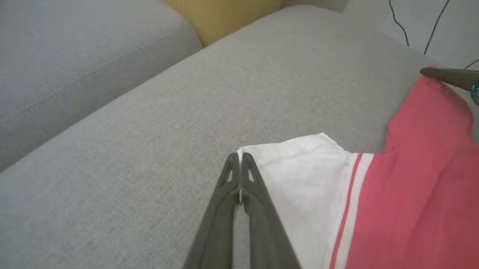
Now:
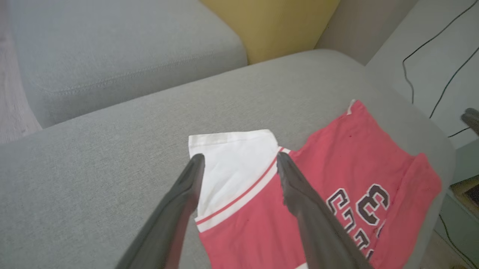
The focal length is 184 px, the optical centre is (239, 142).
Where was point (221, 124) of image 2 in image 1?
[175, 167]
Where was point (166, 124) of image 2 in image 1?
[73, 200]
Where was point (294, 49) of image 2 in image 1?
[258, 14]
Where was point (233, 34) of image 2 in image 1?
[173, 13]
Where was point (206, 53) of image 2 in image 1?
[139, 48]
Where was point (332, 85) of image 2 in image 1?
[326, 48]
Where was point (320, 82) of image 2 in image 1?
[308, 48]
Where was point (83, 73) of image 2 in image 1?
out of view
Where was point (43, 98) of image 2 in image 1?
out of view
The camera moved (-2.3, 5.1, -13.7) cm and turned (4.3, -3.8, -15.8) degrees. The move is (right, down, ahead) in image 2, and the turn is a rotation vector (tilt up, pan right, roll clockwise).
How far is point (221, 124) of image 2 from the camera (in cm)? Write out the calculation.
Match in image 1: (175, 167)
Lens distortion: small
With the camera's turn undone = (175, 167) rotated by (-4.3, 3.8, 15.8) degrees = (182, 164)
Disparity in y = 164 - 124 = 40 px
Pixels from centre = 164 - 142 = 22 px
Depth = (focal length · move down - pixels from centre · move ahead) / disparity = (184 · 5.1 - 22 · (-13.7)) / 40 = (938.4 - (-301.4)) / 40 = 1239.8 / 40 = 31.0 cm
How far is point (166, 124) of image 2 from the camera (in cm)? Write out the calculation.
Match in image 1: (73, 200)
Lens distortion: too large to triangulate
Depth ≈ 29.3 cm
